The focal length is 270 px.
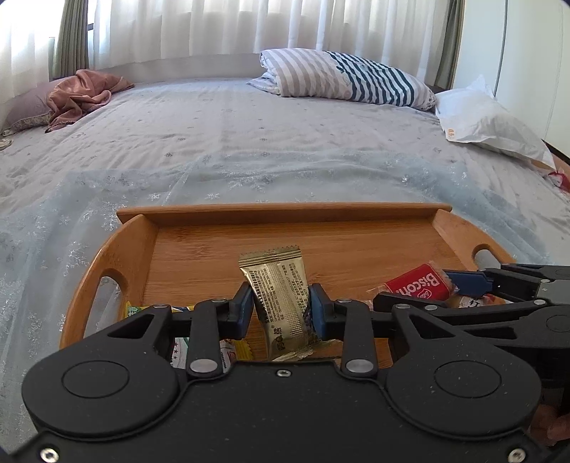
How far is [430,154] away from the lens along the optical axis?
55.9 centimetres

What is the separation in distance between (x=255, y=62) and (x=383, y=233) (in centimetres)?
136.3

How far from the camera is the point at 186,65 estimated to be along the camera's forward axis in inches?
46.82

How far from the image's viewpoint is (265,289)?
0.14m

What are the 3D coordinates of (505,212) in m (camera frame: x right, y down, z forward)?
(0.342, -0.019, 0.306)

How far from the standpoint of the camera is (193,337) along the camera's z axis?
0.241 ft

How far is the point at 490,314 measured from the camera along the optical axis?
8.7cm

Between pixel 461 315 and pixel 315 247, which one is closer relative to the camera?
pixel 461 315

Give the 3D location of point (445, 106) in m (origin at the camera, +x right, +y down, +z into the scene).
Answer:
(0.816, -0.601, 1.073)

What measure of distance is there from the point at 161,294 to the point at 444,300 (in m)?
0.20

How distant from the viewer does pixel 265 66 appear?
3.315ft

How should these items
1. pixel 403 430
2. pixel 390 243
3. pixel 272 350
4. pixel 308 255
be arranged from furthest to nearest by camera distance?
1. pixel 390 243
2. pixel 308 255
3. pixel 272 350
4. pixel 403 430

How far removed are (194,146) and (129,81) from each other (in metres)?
1.23

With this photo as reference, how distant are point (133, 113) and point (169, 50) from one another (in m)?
0.81

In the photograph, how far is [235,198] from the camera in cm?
29.1

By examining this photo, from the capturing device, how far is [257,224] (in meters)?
0.25

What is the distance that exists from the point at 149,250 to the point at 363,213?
0.21 meters

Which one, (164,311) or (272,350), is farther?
(272,350)

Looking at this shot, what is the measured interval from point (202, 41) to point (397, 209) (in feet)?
4.58

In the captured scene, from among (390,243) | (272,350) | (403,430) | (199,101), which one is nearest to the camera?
(403,430)

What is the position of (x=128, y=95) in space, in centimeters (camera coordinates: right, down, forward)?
(-63.5, -52.5, 85.8)

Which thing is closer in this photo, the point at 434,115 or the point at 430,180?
the point at 430,180

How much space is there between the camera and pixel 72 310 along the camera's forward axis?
0.369 feet
